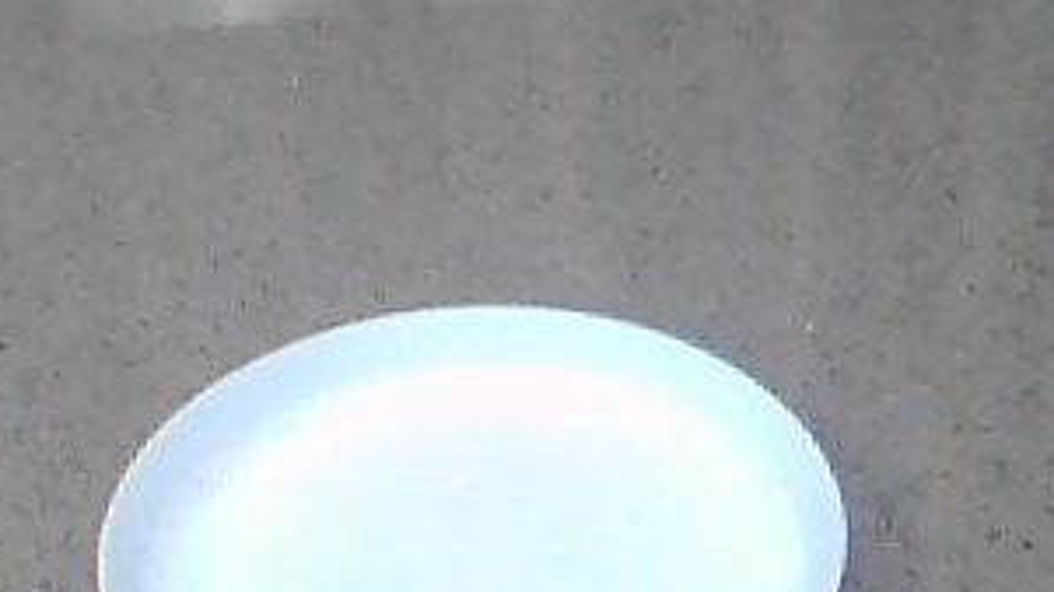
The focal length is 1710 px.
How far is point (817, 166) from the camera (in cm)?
58.8
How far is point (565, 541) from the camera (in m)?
0.446
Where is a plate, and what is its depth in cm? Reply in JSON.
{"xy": [548, 502], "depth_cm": 45.9}
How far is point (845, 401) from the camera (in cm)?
48.6
